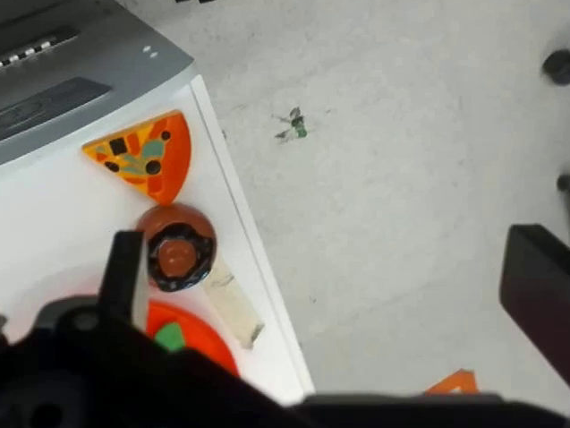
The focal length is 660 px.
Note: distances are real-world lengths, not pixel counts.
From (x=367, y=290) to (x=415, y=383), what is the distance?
1.005ft

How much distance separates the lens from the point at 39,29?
2.553 ft

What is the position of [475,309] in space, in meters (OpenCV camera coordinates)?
(0.446, 0.224, 1.635)

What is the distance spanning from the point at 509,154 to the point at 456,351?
1.634 ft

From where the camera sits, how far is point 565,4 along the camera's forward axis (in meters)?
1.396

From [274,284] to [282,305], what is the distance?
20 millimetres

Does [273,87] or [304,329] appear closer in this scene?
[273,87]

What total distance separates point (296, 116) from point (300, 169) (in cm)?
11.3

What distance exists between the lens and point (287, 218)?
139.5 centimetres

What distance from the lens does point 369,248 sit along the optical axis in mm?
1483

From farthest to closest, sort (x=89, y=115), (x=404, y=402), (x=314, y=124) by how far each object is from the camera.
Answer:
(x=314, y=124) → (x=89, y=115) → (x=404, y=402)

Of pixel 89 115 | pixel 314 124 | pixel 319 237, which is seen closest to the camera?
pixel 89 115

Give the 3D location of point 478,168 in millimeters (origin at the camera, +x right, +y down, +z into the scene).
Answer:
(417, -101, 1488)

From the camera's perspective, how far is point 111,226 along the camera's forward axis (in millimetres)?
443

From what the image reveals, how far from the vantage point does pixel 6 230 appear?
0.419 metres

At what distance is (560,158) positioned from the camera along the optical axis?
154.0cm

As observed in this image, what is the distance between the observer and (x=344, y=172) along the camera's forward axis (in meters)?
1.394

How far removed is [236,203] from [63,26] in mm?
417

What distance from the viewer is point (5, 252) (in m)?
0.425

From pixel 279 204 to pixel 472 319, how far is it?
1.940ft

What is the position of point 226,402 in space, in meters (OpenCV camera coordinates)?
(-0.008, 0.025, 0.088)

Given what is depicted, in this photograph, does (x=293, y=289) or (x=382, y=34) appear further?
(x=293, y=289)

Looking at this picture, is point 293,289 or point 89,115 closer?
point 89,115
